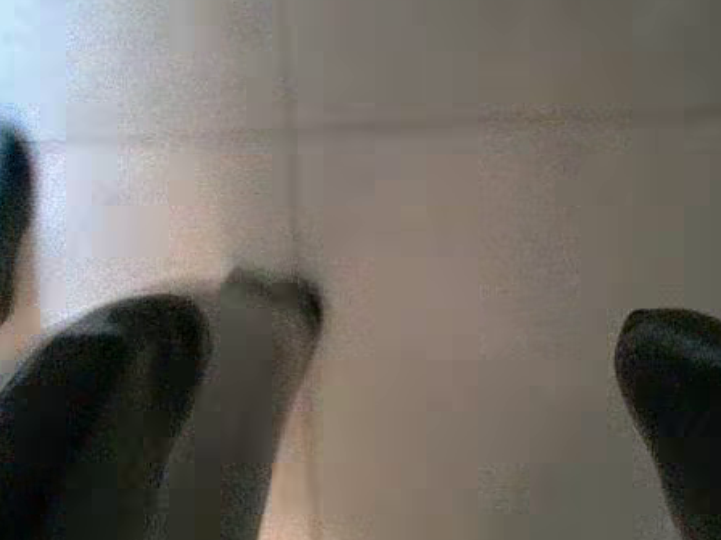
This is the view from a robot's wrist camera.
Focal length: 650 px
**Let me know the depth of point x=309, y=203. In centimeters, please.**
About 60.1 centimeters

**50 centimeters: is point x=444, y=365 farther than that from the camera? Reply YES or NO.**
YES

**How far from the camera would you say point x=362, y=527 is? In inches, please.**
About 25.4 inches

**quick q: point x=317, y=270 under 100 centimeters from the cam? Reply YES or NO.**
YES

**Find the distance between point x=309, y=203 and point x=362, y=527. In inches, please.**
About 12.8 inches

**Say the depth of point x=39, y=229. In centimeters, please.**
About 61.8 centimeters

